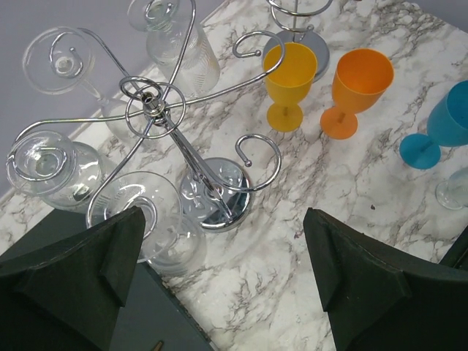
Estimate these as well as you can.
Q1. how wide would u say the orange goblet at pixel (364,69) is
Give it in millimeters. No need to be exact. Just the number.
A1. 73

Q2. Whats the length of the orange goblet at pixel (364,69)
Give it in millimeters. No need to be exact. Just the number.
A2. 179

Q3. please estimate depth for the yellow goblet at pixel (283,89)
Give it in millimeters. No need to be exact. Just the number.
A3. 442

